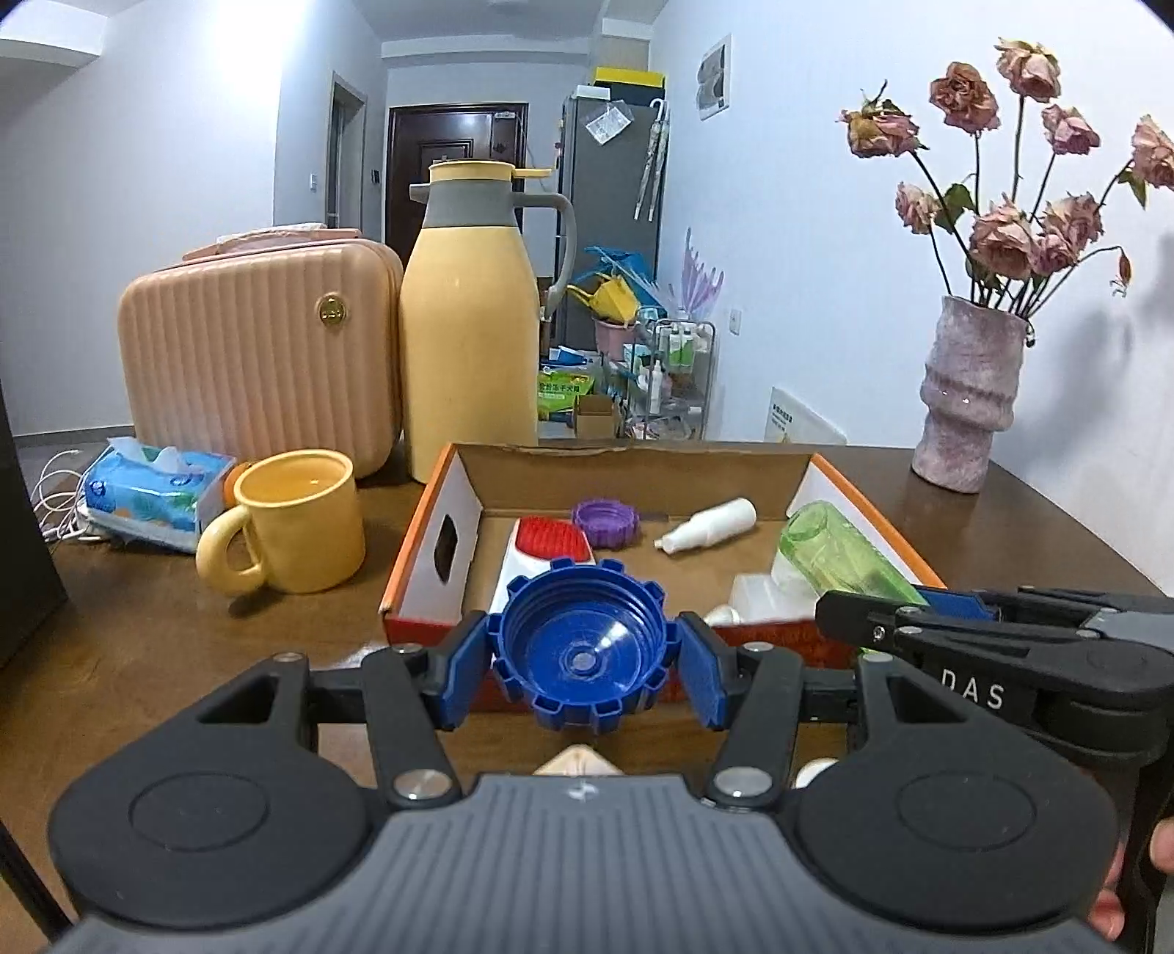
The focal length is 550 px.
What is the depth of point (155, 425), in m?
0.433
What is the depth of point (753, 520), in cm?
46.1
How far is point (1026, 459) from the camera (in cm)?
64.9
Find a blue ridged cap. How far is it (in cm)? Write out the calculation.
Pixel: (579, 642)
Endpoints: (492, 644), (676, 650)
Apparent span = √((676 − 492)² + (650 − 644)²) = 184 px
Real span ≈ 4.8 cm
Distance = focal length × real span / apparent span = 550 × 4.8 / 184 = 14.3 cm
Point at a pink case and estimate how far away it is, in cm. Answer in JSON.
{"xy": [258, 353], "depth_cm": 43.0}
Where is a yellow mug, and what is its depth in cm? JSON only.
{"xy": [300, 520], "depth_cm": 33.7}
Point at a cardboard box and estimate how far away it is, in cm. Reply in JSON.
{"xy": [433, 514], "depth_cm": 35.5}
